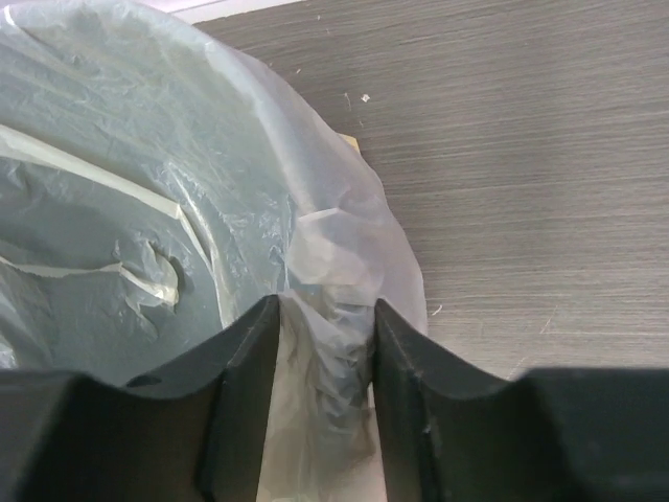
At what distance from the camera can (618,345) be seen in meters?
0.331

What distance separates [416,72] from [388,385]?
34.3 cm

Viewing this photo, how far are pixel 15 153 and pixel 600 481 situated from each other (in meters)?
0.253

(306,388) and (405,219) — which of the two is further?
(405,219)

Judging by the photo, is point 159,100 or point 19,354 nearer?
point 159,100

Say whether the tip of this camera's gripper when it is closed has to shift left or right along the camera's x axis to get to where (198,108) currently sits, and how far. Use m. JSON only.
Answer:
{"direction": "left", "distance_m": 0.055}

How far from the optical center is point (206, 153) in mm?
212

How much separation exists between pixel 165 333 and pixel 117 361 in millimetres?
39

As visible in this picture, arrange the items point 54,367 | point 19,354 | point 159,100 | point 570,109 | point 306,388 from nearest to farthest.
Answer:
point 306,388 < point 159,100 < point 19,354 < point 54,367 < point 570,109

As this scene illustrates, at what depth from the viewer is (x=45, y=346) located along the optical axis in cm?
24.8

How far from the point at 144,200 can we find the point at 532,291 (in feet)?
1.014

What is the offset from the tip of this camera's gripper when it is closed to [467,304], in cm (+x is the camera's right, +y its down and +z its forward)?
(12.5, 2.6, 21.4)

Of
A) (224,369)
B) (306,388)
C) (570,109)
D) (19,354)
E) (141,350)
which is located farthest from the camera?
(570,109)

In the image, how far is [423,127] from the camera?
0.370 metres

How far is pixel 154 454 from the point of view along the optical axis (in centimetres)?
5.1

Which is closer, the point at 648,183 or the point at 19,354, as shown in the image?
the point at 19,354

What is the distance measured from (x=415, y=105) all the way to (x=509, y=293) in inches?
7.37

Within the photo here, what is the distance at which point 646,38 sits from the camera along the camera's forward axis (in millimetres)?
322

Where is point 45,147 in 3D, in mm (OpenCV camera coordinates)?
(-141, -54, 202)

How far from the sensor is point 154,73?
6.62 inches

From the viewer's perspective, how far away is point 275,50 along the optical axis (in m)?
0.409

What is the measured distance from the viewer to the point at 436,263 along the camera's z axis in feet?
1.213

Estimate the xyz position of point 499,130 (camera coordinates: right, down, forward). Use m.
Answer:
(0.147, -0.108, 0.353)

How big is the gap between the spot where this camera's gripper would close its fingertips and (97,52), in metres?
0.135

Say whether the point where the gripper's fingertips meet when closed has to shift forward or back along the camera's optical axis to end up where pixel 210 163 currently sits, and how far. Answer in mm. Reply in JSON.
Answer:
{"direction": "forward", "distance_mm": 68}

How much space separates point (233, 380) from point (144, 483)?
0.099 ft

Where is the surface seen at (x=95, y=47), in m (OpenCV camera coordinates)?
(-0.092, -0.082, 0.161)
